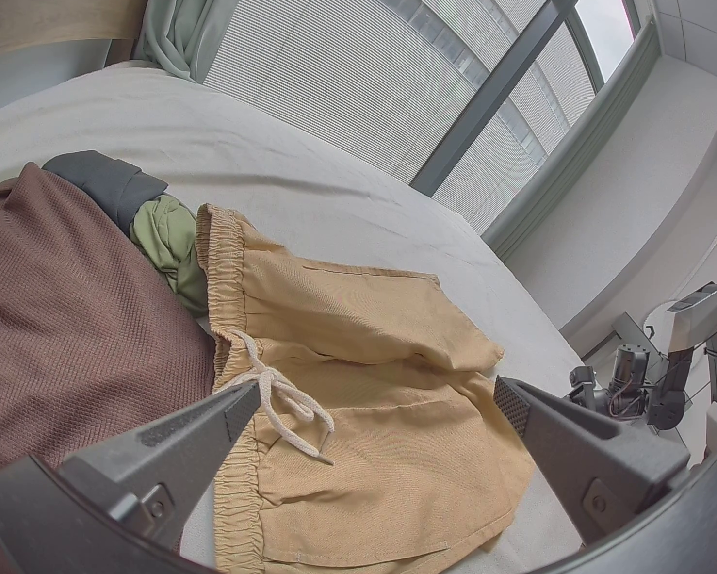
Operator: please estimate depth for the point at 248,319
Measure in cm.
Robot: The depth is 19.8 centimetres.
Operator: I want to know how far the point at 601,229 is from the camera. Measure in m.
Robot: 1.371 metres from the camera.
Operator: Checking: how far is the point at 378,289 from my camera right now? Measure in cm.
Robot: Close to 40.5 centimetres.
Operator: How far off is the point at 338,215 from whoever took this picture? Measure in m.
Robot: 0.520 metres, roughly.
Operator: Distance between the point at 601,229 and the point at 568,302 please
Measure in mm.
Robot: Around 620 millimetres.
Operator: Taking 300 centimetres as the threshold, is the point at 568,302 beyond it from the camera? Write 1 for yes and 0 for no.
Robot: 0
